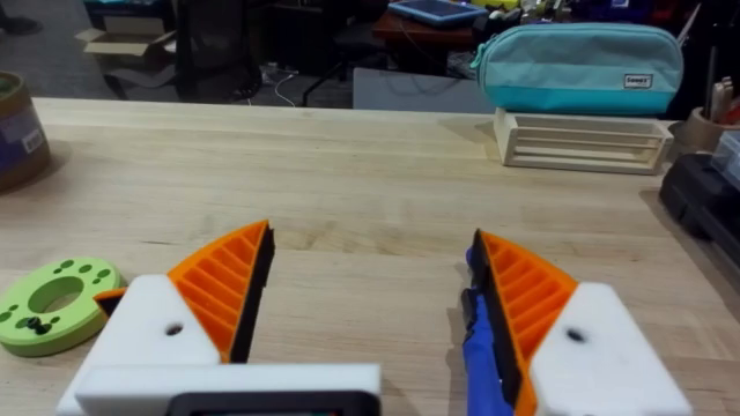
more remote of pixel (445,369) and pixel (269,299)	pixel (269,299)
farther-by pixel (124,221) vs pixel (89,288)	0.097 metres
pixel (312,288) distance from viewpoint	0.372 metres
